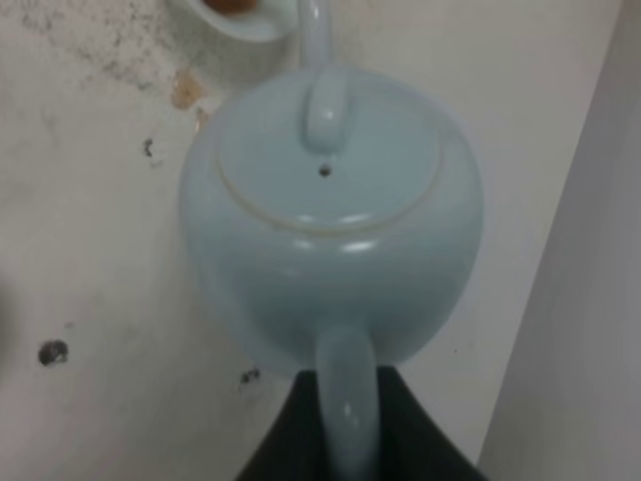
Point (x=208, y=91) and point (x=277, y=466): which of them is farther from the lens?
point (x=208, y=91)
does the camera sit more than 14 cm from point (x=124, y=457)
yes
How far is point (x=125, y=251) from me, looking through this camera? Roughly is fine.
22 cm
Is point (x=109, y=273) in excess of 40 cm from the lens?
no
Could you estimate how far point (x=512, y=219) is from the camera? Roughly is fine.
37 cm
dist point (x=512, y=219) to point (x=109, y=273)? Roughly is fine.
25 cm
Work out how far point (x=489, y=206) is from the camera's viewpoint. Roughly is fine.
36 cm
